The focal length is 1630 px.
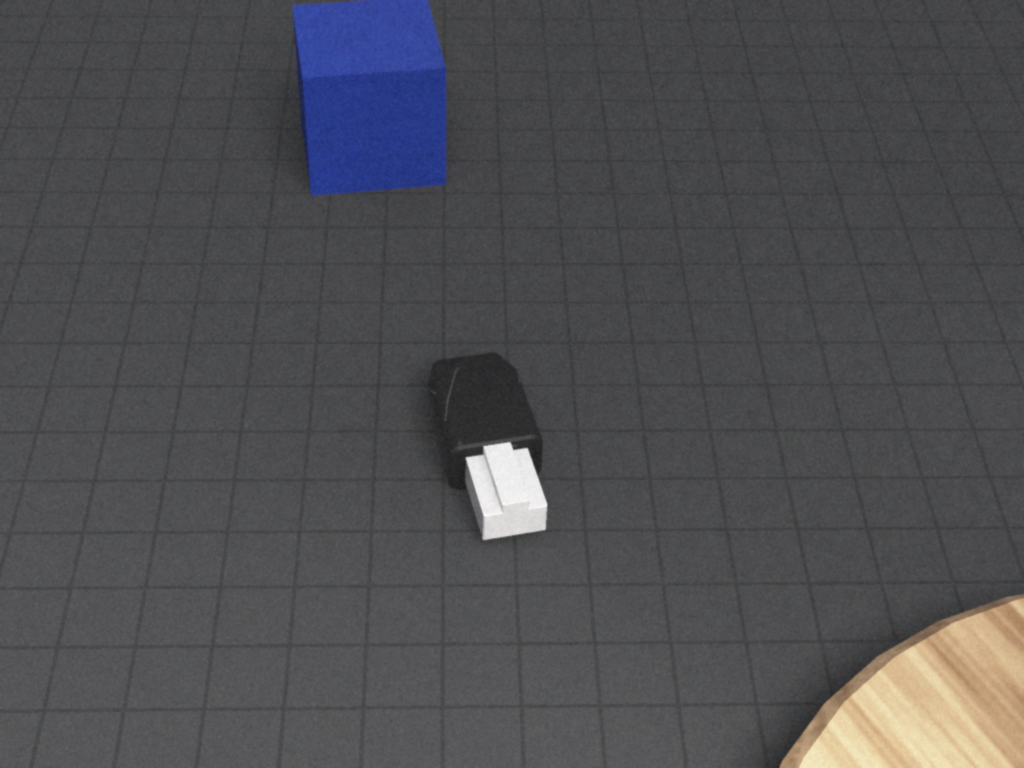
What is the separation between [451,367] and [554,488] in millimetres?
31

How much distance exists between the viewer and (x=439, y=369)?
0.312 metres

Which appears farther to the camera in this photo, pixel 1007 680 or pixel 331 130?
pixel 331 130

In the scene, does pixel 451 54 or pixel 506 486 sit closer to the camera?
pixel 506 486

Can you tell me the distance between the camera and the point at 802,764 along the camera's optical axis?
0.803 ft

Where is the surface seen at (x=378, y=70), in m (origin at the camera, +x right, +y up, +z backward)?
(-0.029, 0.068, -0.353)

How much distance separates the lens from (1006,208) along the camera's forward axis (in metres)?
0.374

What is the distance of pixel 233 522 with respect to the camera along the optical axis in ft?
0.974

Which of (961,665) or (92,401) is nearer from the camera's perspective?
(961,665)

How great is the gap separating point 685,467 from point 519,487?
0.038 meters

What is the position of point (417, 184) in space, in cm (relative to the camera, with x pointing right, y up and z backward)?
(-2.2, 4.6, -37.4)

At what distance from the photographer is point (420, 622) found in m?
0.281

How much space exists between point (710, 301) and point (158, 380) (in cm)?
11.6

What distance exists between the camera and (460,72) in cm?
41.1

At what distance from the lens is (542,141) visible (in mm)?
389

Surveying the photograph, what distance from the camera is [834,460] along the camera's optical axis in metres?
0.312

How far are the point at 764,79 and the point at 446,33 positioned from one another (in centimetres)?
8.3
